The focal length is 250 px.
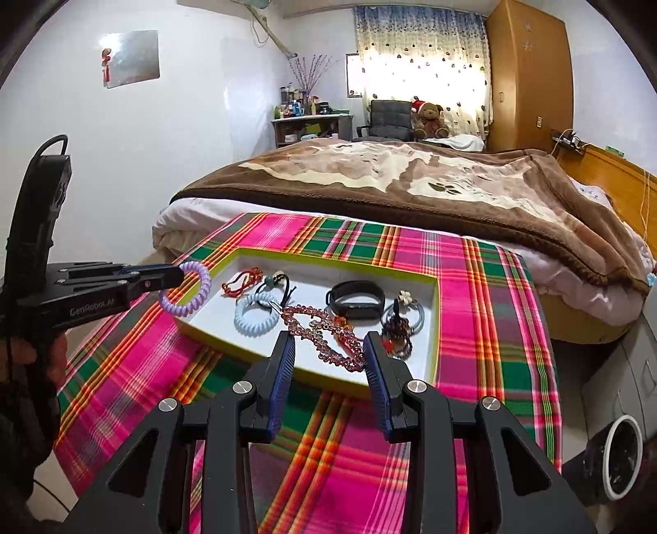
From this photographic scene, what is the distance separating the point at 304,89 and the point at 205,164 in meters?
1.507

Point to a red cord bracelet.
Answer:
(242, 281)

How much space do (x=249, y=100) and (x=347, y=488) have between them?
8.269 ft

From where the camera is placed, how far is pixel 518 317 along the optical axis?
0.805ft

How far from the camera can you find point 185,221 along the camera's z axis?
0.697 m

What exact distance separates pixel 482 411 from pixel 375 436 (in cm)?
14.2

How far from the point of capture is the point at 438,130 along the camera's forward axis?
1.961 m

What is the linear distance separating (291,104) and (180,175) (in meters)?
1.482

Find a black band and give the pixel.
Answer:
(354,302)

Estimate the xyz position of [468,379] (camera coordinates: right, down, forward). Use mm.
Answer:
(134, 99, 198)

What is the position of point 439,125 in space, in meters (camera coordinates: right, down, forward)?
(1.092, -1.455, 1.961)

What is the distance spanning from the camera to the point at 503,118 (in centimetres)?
141.5

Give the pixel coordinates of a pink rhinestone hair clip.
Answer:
[324,333]

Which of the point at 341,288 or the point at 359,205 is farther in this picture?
the point at 359,205

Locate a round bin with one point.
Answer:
[621,452]

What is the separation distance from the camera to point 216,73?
1.353 meters

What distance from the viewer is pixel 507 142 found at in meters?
1.419

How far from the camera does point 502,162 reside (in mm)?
1230

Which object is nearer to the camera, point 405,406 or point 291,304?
point 405,406

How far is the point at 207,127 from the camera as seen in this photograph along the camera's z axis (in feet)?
4.938

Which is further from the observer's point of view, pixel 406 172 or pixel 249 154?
pixel 249 154

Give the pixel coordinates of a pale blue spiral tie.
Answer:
(255, 316)
